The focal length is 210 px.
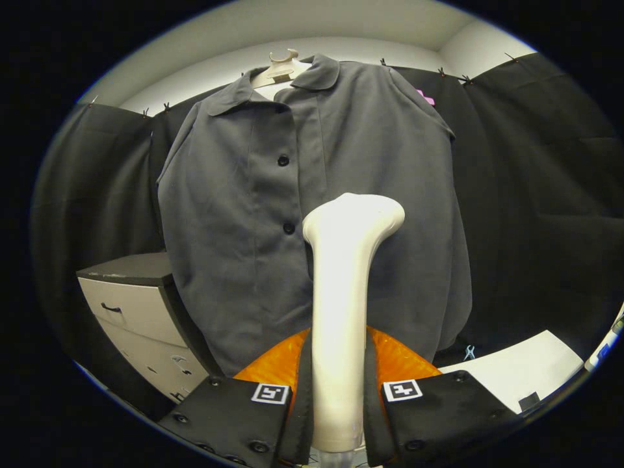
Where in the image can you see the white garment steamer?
[344,305]

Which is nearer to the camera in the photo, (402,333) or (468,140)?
(402,333)

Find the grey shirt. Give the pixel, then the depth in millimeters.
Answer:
[253, 214], 267 millimeters

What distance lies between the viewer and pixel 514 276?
663 mm

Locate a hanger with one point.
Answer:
[281,67]

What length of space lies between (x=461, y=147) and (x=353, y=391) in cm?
111.0

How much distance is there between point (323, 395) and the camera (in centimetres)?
7.4

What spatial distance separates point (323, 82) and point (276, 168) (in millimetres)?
179

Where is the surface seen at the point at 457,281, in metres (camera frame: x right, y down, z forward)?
(0.207, 0.078, 0.247)

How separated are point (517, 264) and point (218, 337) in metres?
1.186

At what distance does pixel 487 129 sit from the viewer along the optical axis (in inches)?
26.75

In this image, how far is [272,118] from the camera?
0.253 m

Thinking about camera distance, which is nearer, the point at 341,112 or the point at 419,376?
the point at 419,376

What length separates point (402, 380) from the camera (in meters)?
0.065

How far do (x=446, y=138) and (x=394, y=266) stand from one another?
19.2 cm

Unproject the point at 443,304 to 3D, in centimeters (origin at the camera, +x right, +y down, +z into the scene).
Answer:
(16.0, 9.9, 21.2)

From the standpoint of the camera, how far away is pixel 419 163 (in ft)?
0.703

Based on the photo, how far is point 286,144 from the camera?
255mm

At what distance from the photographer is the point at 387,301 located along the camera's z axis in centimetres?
23.9

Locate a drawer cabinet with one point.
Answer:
[140,312]

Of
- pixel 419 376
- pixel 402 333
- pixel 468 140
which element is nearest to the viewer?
pixel 419 376
